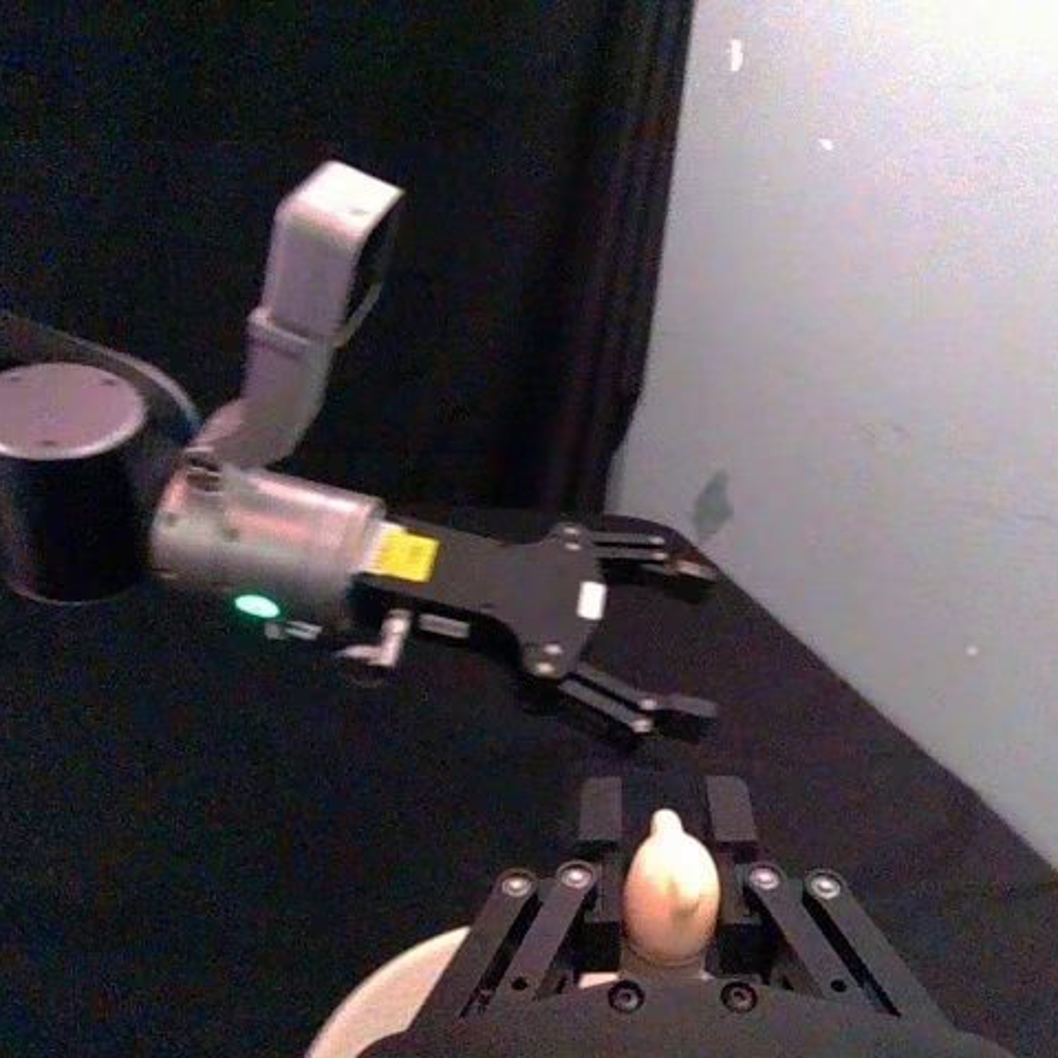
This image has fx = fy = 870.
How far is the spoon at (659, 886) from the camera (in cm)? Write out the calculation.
Physical size ≈ 1.6 cm
Edges: (624, 879), (719, 898)
Apparent size = √((719 - 624)² + (898 - 879)²) = 97 px
Depth = focal length × physical size / apparent size = 870 × 1.6 / 97 = 14.4 cm
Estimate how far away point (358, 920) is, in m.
0.347
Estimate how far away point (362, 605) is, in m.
0.342
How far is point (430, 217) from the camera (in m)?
0.876
